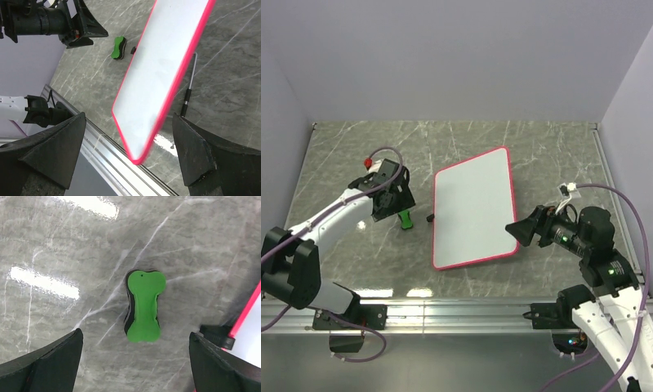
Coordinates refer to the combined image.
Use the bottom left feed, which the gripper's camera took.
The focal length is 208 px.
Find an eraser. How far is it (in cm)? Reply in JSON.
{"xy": [144, 306], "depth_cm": 20.2}
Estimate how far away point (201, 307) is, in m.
0.235
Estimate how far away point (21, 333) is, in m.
0.216
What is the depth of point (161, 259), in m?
0.210
